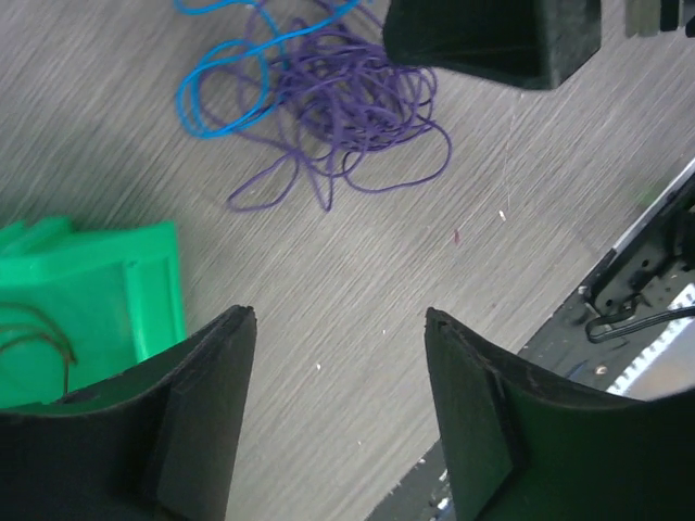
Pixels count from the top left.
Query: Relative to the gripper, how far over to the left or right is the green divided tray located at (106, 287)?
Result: Measured left/right from the fingertips, the green divided tray sits 12.5 cm left.
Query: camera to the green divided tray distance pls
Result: The image puts the green divided tray at a depth of 22.5 cm.
